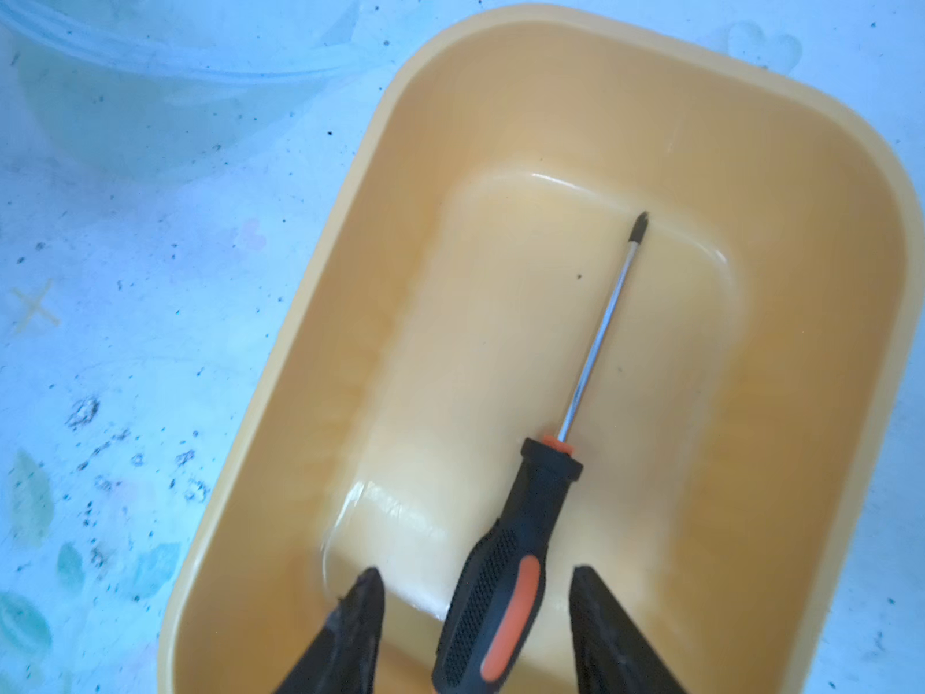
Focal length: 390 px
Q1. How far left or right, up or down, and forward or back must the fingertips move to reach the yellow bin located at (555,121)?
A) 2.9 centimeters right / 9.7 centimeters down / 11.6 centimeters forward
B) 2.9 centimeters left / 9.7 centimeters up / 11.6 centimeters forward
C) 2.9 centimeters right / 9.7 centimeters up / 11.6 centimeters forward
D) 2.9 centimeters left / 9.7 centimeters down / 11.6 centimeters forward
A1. C

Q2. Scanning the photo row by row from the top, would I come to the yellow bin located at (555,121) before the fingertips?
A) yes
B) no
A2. A

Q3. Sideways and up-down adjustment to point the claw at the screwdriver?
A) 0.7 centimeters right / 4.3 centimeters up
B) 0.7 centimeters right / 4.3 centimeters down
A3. B

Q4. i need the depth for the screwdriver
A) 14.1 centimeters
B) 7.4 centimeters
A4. A

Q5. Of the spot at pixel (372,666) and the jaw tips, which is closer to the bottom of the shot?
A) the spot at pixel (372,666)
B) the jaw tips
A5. A

